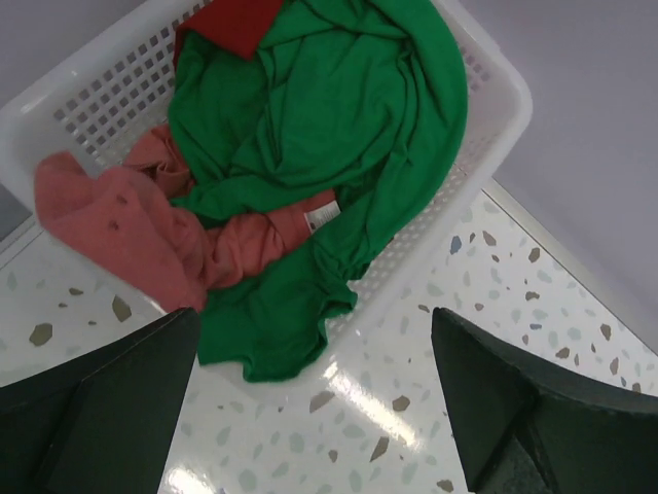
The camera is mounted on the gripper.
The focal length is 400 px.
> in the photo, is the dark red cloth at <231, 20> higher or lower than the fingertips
higher
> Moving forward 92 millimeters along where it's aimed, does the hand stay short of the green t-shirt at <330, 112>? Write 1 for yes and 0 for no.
1
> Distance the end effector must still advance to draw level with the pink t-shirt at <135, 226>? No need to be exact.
76 millimeters
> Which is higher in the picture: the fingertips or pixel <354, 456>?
the fingertips
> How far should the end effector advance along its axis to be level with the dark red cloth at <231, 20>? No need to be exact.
236 millimeters
